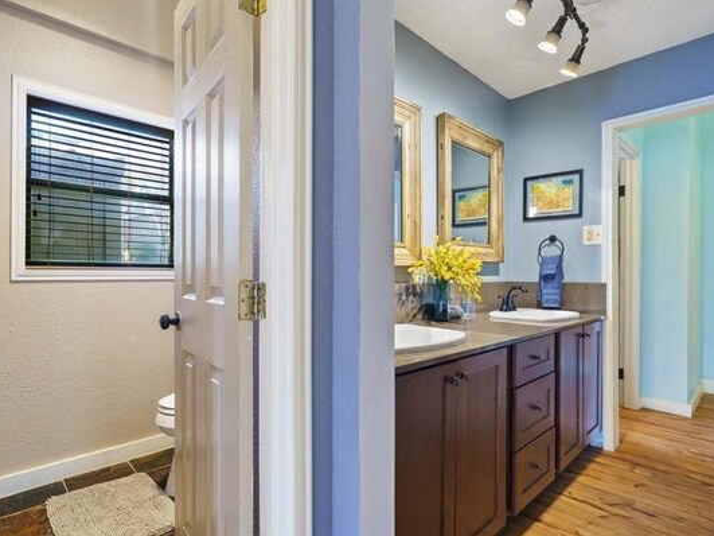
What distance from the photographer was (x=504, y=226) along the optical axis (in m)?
2.79

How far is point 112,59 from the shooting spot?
6.85 ft

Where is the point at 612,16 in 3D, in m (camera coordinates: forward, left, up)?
(2.00, -1.28, 1.26)

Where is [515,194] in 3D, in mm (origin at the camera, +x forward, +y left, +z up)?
(2810, -1116, 517)

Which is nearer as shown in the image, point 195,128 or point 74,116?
point 195,128

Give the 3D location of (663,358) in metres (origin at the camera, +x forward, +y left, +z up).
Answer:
(3.04, -2.32, -0.69)

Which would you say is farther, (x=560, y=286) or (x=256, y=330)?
(x=560, y=286)

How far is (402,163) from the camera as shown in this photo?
202 cm

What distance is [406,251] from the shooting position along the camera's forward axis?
2.01 meters

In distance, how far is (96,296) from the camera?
206cm

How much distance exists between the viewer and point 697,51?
2.18 meters

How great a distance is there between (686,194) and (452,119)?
6.75ft

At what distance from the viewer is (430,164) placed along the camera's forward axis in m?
2.21

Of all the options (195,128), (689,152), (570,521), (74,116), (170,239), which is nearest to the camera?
(195,128)

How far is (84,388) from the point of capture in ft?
6.59

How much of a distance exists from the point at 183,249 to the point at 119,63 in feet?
4.92

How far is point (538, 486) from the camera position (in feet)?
5.77

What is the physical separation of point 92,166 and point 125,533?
5.76 ft

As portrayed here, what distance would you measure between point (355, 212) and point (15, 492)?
2.18 m

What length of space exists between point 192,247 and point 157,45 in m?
1.62

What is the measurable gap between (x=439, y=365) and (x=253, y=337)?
22.1 inches

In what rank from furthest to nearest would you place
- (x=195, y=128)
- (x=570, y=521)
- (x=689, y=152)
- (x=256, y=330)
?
(x=689, y=152) → (x=570, y=521) → (x=195, y=128) → (x=256, y=330)
